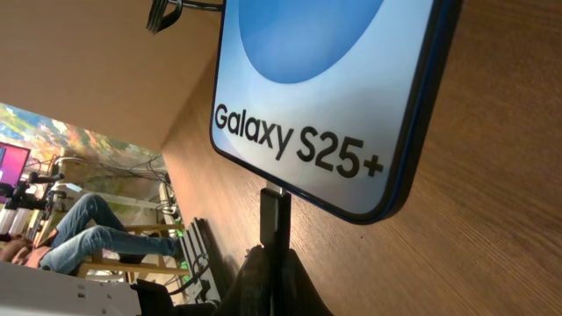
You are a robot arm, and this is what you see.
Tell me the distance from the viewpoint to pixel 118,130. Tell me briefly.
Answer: It's 74.5 cm away.
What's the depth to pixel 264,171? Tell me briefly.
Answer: It's roughly 8.5 cm from the lens.
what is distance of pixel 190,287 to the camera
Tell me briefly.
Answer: I'd say 48.5 cm.
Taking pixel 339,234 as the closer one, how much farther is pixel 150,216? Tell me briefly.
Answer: Roughly 223.4 cm farther from the camera.
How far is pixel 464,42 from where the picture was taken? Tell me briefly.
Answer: Roughly 30.7 cm.
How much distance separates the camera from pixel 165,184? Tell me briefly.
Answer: Around 254.0 cm.
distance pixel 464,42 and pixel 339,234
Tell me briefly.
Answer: Somewhere around 25.7 cm.
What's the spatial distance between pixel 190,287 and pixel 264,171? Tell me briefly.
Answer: Straight line: 47.9 cm.
